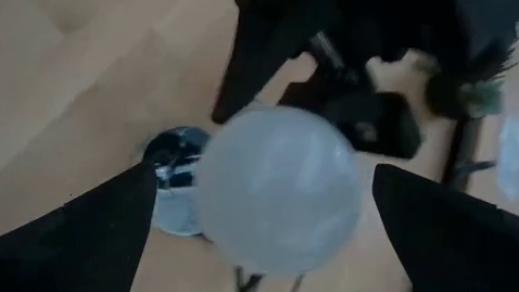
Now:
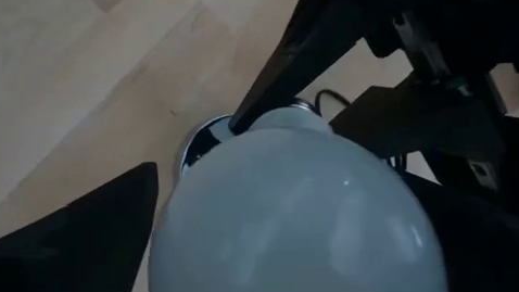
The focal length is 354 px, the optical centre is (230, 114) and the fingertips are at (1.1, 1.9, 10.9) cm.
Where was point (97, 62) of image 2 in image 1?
[57, 79]
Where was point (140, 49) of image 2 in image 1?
[97, 68]
